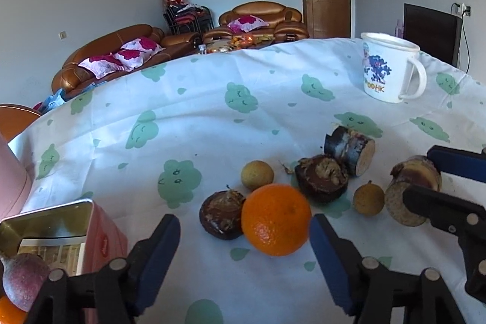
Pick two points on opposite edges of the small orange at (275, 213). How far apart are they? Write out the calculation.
True size ≈ 4.5 cm
Edges: (270, 255), (280, 184)
Size in pixels = √((280 - 270)² + (255 - 184)²) = 72 px
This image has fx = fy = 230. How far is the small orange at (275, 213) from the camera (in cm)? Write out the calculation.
Distance from the camera = focal length × true size / size in pixels = 230 × 4.5 / 72 = 14.4 cm
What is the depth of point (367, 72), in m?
0.302
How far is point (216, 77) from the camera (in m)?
0.331
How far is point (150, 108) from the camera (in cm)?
30.5
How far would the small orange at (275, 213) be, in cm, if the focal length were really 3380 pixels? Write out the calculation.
Distance from the camera = focal length × true size / size in pixels = 3380 × 4.5 / 72 = 211.2 cm
